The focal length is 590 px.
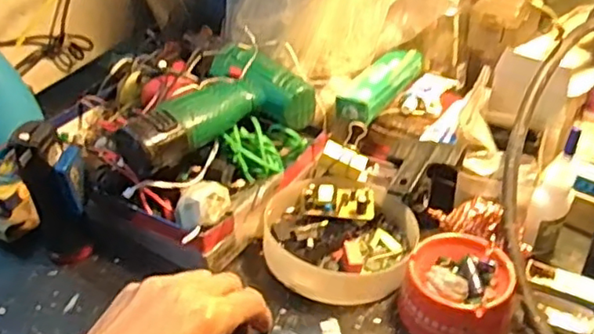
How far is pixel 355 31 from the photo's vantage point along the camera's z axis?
1.961ft

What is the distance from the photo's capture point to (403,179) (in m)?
0.527

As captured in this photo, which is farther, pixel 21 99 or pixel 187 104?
pixel 21 99

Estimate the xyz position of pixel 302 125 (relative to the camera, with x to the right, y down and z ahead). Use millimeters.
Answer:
(5, -38, 553)

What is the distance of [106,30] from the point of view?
2.611 feet

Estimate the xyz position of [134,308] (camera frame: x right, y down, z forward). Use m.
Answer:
(-0.100, 0.087, 0.363)

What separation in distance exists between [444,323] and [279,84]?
0.255 metres

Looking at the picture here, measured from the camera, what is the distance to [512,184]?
0.484 meters

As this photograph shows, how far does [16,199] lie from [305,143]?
274mm

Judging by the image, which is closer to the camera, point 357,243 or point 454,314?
point 454,314

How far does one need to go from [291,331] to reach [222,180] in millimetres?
159

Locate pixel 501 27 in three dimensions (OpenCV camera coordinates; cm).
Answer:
(21.3, -14.6, 61.8)

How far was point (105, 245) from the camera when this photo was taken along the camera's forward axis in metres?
0.539

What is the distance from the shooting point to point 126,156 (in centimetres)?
49.3

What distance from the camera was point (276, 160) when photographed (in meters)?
0.559

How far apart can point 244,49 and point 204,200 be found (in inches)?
6.97

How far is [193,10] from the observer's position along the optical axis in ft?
2.530

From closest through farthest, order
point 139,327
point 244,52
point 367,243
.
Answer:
1. point 139,327
2. point 367,243
3. point 244,52

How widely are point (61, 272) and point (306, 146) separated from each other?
0.820 feet

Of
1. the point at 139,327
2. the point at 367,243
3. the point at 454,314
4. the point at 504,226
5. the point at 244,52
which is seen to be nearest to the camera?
the point at 139,327

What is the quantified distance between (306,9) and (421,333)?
32.1 centimetres

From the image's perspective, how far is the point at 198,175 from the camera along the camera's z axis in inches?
21.61

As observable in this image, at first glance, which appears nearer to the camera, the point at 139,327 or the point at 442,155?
the point at 139,327
